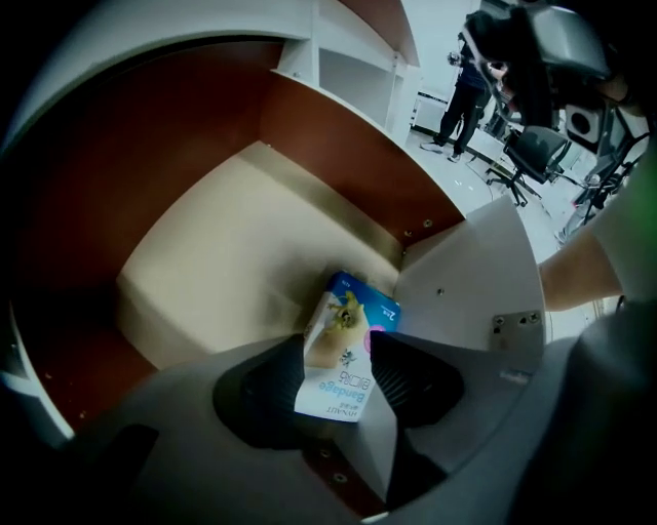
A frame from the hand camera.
- Estimate the distance that separates pixel <374, 282> and the open wooden drawer located at <227, 267>. Answer in millimeters.
= 165
- When you look at this photo, can you tell me which of the two, pixel <398, 215> or the open wooden drawer located at <227, 267>, is positioned farther away from the camera that took it?
= pixel <398, 215>
- Checking: how far is pixel <260, 259> from my camera right now? Answer in millimeters.
= 143
- Pick the farther one: pixel <283, 344> or pixel <338, 404>.
= pixel <338, 404>
